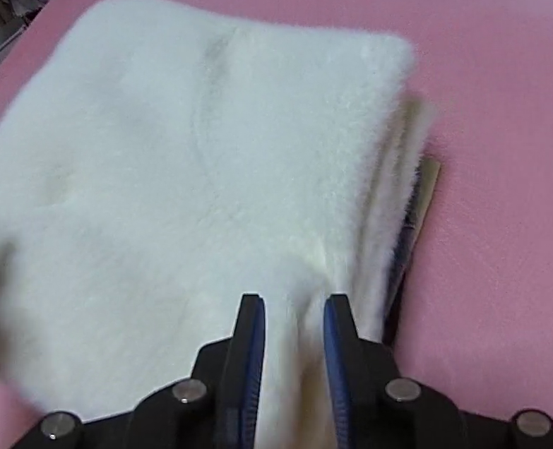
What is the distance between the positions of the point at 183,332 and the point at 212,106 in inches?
5.27

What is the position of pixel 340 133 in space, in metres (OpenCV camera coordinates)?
(0.030, -0.043, 0.197)

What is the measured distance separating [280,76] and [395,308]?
161 mm

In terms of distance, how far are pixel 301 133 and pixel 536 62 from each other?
28.0 cm

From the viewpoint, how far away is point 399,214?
215mm

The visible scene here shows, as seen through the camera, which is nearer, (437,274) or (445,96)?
(437,274)

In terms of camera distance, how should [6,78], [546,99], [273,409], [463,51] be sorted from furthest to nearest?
[6,78] > [463,51] > [546,99] > [273,409]

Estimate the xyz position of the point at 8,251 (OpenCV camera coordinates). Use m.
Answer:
(-0.143, 0.017, 0.199)

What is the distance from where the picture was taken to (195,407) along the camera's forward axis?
0.079m

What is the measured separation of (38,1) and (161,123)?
1516mm

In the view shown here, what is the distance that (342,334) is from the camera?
10.5 centimetres

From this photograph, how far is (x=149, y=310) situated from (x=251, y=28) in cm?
20.3

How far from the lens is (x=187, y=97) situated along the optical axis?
0.250m

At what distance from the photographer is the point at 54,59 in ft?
0.928

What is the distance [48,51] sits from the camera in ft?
2.394

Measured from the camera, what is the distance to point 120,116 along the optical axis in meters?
0.243

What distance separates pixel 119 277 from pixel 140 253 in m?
0.015

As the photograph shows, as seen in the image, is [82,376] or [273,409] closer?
[273,409]

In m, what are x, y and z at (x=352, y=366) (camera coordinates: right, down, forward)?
(0.017, 0.032, 0.092)

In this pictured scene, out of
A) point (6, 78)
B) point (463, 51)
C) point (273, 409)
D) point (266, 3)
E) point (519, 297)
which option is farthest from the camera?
point (6, 78)

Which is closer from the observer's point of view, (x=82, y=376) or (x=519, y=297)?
(x=82, y=376)

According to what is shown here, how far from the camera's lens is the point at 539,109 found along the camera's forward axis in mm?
304

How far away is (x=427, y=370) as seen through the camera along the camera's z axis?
0.241 metres
